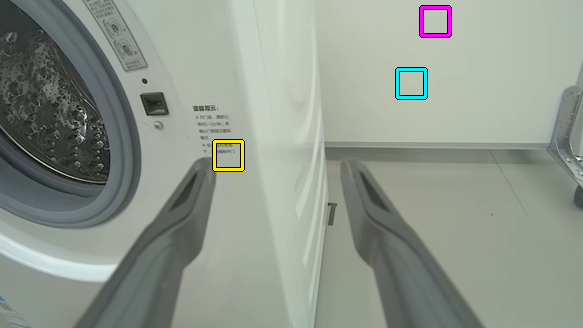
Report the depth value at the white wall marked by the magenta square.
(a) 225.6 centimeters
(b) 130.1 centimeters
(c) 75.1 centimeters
c
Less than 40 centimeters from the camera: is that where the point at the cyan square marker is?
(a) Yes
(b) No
b
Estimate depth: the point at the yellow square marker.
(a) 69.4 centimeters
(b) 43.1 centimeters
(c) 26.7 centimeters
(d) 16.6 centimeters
c
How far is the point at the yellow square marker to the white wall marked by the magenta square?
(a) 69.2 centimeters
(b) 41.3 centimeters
a
